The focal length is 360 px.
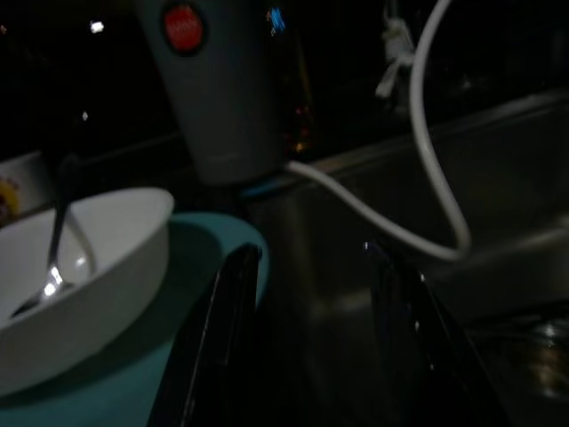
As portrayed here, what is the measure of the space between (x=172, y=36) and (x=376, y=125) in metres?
0.273

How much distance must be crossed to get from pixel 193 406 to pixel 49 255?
0.749 ft

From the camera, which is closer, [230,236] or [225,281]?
[225,281]

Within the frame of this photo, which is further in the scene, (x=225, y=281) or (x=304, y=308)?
(x=304, y=308)

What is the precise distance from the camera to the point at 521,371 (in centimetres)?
37.3

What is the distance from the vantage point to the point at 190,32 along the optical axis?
0.332m

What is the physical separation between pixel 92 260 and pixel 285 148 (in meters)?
0.250

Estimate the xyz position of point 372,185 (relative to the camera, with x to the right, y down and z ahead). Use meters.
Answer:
(0.107, -0.032, 0.450)

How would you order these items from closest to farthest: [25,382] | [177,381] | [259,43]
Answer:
1. [177,381]
2. [25,382]
3. [259,43]

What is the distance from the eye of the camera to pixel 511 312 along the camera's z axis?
1.411 ft

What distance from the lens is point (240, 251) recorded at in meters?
0.098

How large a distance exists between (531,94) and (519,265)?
0.760ft

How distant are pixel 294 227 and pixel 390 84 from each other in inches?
8.90

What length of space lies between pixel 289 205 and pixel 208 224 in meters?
0.176

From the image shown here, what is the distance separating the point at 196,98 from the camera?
1.183 ft

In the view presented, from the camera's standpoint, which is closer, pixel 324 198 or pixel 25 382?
pixel 25 382

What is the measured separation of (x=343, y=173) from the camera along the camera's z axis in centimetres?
44.1

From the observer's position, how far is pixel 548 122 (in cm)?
47.1

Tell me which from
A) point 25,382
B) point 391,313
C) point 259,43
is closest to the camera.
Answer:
point 391,313

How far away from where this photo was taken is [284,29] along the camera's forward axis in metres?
0.414

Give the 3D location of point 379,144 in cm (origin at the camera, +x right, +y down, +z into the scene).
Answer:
(11.6, -8.4, 45.6)

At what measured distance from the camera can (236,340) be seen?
71mm

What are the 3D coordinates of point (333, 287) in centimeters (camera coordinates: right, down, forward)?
(6.0, 9.8, 46.2)
